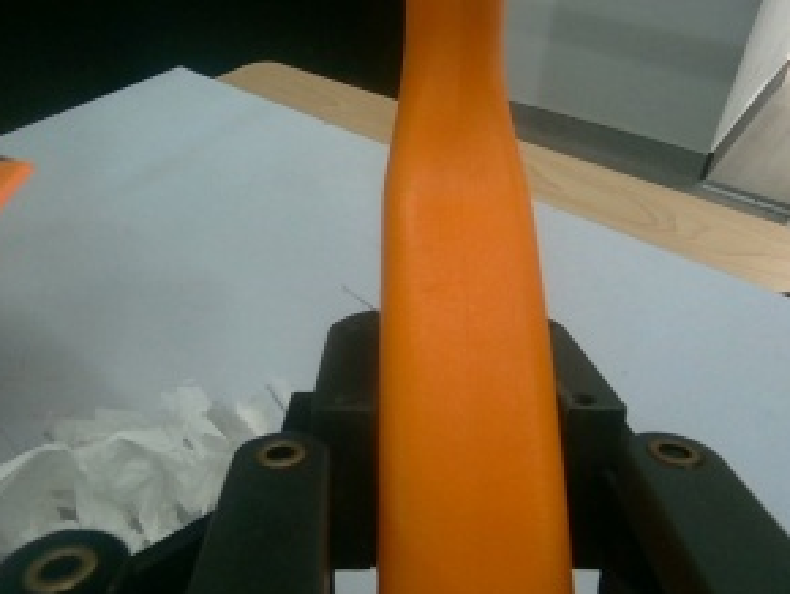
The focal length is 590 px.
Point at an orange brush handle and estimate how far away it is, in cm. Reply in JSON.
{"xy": [475, 592], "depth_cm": 6.5}
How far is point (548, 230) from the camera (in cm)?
35.0
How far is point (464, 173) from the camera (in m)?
0.09
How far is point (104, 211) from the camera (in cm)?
38.1
